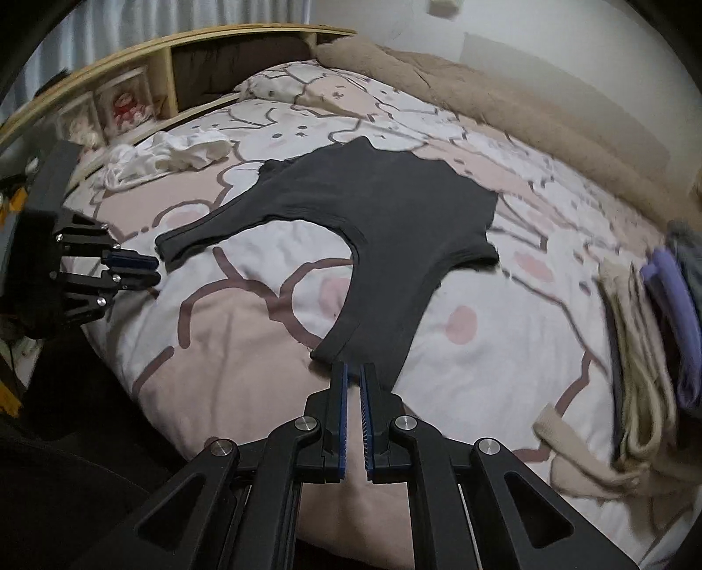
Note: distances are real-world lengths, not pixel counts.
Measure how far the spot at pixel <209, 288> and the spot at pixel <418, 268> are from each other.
19.6 cm.

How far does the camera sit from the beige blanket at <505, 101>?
66.1 cm.

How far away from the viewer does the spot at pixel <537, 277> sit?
27.3 cm.

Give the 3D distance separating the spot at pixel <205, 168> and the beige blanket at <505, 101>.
98.8 cm.

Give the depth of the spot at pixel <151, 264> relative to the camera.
19.7 cm.

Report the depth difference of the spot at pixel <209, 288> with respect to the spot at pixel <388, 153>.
-21.8 cm.

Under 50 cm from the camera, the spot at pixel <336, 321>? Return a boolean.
True

